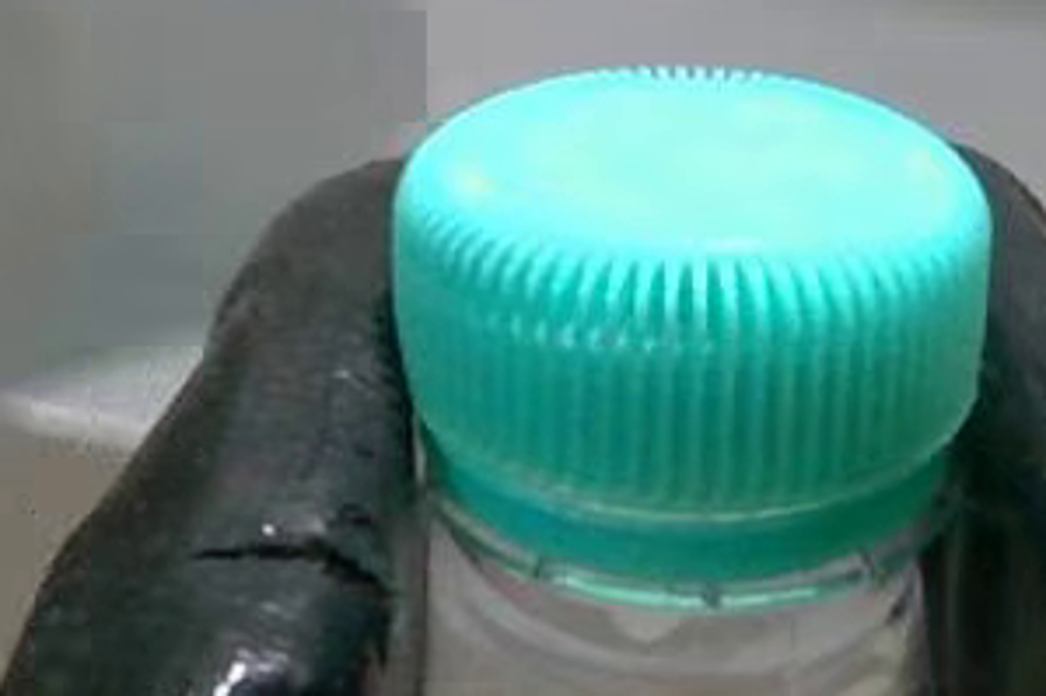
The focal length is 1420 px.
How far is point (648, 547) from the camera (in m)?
0.064
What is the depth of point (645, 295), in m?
0.061
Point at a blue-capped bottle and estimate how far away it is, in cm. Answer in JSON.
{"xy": [690, 292], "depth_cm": 6.1}
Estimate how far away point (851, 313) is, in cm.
6.1
